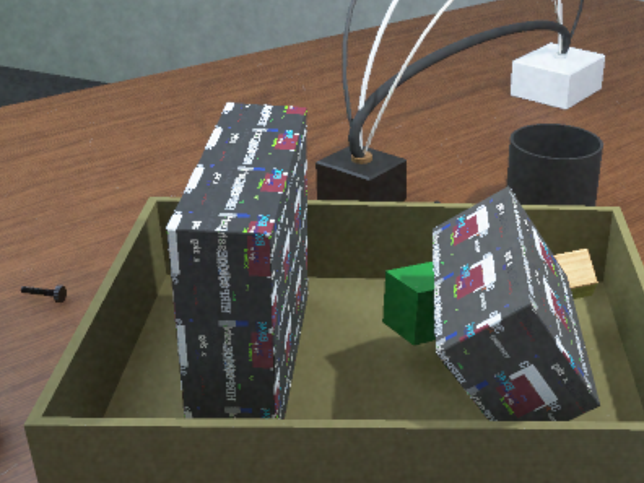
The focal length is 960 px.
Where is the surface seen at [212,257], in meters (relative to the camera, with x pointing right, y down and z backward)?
(-0.063, 0.010, -0.577)

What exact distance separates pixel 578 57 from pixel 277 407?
0.796 metres

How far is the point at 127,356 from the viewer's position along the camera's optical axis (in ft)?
2.465

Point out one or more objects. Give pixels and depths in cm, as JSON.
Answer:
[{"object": "box", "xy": [243, 264], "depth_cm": 57.7}]

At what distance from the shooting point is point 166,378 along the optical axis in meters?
0.732

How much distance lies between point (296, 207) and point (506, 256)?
17.3 cm

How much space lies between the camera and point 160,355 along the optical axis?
0.758 meters

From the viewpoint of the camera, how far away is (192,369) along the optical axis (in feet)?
2.026

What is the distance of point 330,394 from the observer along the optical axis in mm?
705

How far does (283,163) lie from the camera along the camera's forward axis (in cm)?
65.4

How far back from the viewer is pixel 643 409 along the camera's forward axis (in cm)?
67.1

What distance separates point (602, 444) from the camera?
21.68 inches

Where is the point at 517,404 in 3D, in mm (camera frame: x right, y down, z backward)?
(120, 100, -576)
